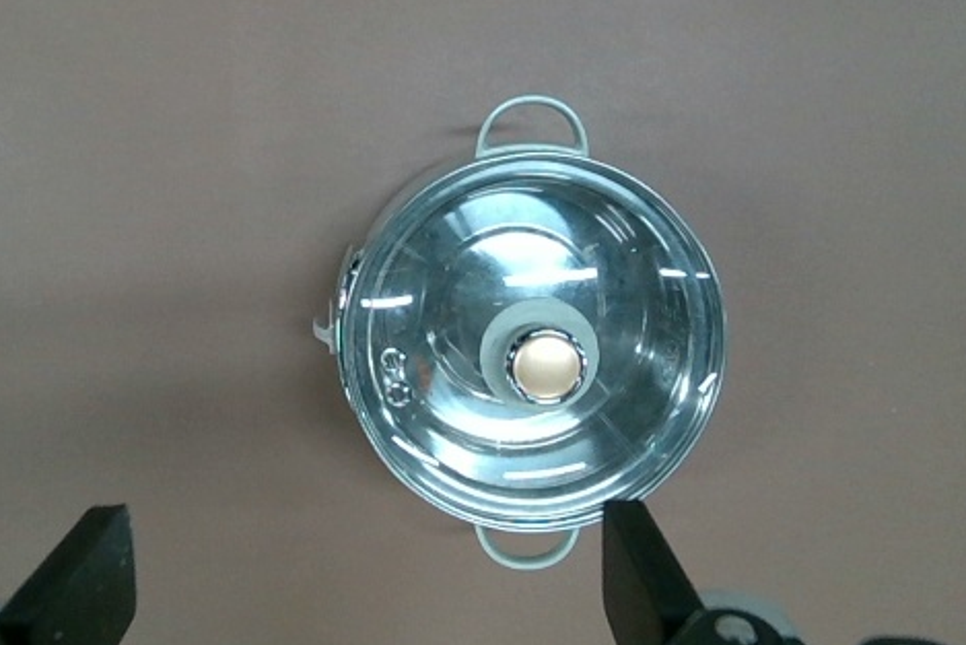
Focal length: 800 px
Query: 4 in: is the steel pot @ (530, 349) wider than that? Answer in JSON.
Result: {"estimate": true}
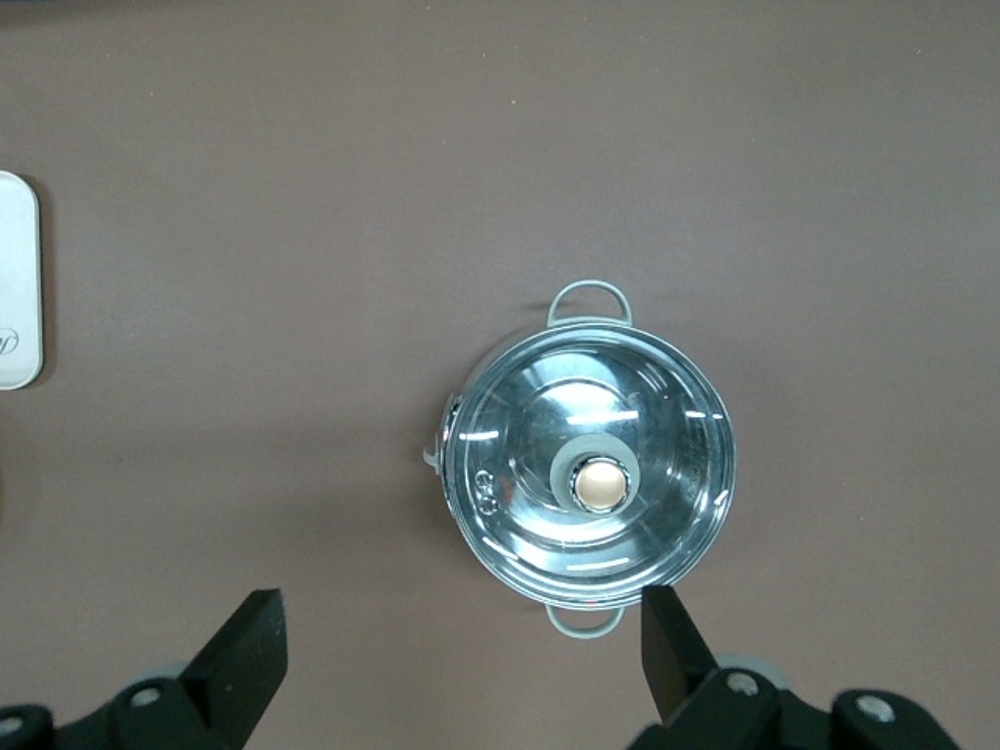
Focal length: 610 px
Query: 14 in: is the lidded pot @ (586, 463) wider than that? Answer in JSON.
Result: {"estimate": false}
